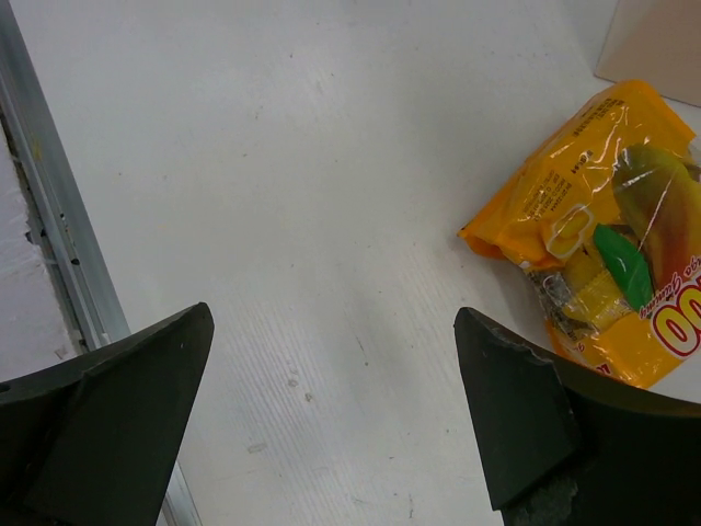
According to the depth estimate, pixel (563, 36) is 0.329 m from the camera.
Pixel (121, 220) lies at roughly 0.336 m from the camera.
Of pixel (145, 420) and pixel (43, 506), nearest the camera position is pixel (43, 506).
